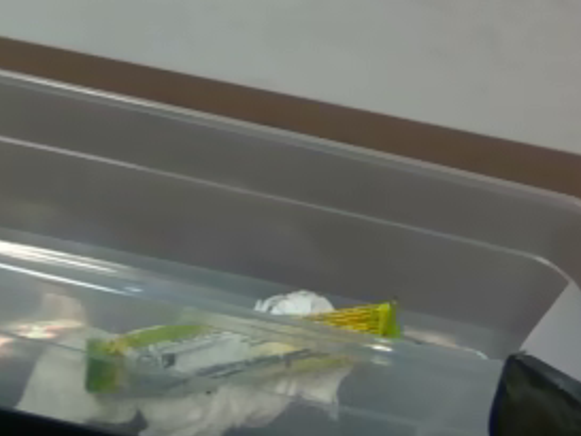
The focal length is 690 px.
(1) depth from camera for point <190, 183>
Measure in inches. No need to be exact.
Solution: 13
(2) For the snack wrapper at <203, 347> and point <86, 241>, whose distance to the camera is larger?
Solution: point <86, 241>
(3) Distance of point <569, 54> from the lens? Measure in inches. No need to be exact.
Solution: 25
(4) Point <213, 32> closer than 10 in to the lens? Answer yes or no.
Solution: No
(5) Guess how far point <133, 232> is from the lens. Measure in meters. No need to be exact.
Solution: 0.35
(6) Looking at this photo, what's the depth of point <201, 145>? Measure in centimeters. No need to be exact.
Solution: 32
